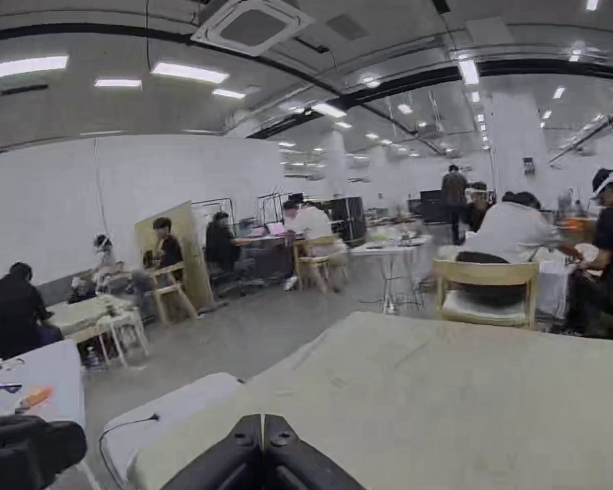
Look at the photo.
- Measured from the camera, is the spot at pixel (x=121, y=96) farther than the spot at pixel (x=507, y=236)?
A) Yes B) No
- A
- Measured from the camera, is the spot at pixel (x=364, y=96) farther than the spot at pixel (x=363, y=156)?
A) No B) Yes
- A
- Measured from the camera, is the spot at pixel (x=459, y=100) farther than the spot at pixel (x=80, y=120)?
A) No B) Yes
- B
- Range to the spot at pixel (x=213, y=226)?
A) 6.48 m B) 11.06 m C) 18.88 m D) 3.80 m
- D
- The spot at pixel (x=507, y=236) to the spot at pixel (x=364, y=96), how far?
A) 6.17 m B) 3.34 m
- A
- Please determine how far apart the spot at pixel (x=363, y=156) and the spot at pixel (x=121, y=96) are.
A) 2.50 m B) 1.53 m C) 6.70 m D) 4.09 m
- C
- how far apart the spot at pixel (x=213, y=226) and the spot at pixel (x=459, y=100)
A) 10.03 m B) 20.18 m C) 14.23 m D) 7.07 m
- D
